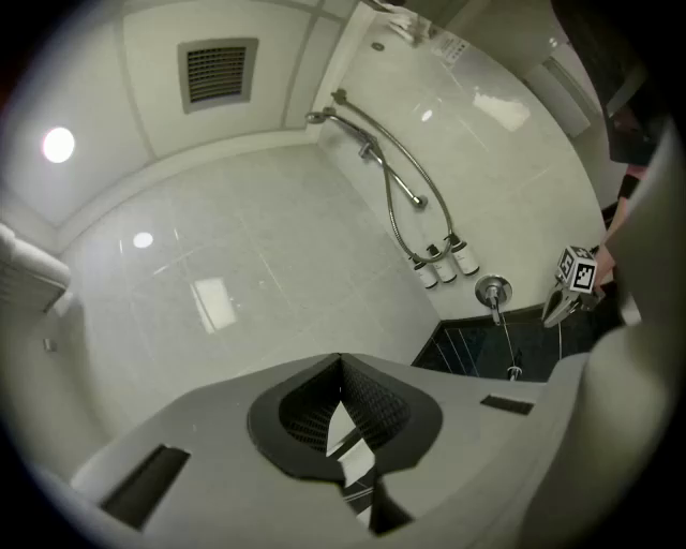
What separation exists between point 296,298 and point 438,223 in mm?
595

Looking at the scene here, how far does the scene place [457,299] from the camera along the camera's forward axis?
2.106ft

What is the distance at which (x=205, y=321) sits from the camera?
0.38m

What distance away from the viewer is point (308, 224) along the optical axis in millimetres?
616

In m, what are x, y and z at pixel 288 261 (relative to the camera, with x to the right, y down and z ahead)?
(-0.176, -0.039, 0.542)

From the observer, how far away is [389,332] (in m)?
0.62

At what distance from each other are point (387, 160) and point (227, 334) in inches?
33.50

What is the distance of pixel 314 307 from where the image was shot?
531 millimetres

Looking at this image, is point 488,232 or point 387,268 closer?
point 488,232

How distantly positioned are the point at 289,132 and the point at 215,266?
0.77 metres

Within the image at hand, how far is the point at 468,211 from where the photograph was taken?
1.489ft

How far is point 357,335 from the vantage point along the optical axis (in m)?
0.56

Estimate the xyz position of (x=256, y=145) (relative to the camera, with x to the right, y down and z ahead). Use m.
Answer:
(-0.400, -0.611, 0.611)

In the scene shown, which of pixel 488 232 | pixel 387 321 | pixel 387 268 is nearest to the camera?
pixel 488 232

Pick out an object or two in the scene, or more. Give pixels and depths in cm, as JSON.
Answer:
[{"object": "slide rail", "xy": [377, 158], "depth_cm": 56.2}]

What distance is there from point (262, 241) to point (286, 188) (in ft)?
0.91

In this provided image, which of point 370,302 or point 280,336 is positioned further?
point 370,302

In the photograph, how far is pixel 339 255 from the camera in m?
0.63
